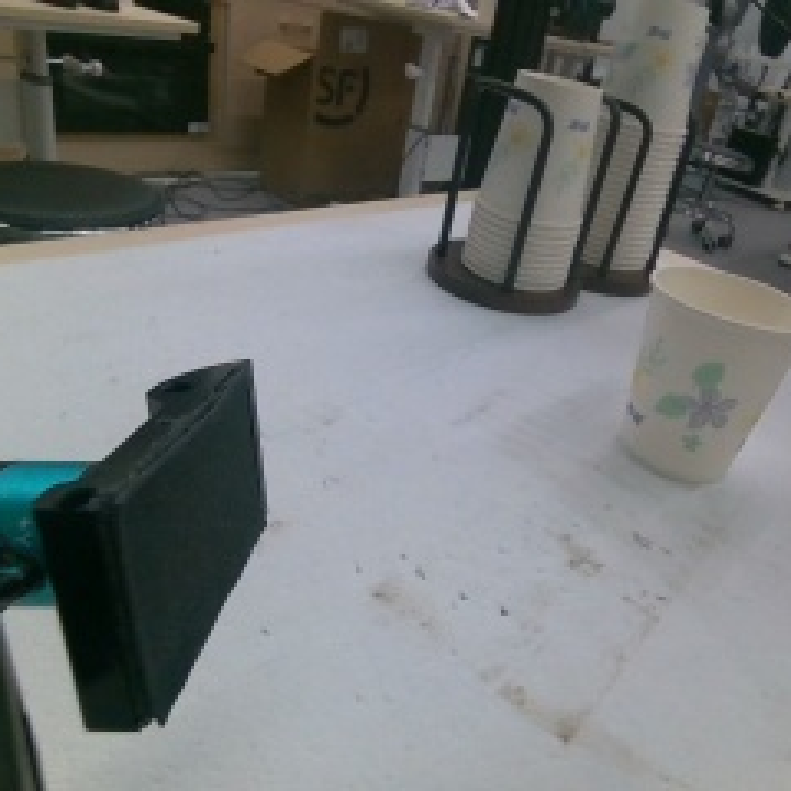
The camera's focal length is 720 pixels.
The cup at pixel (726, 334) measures 6 cm across.
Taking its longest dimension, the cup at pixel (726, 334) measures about 10 cm.
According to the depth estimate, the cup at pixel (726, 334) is 28 cm from the camera.
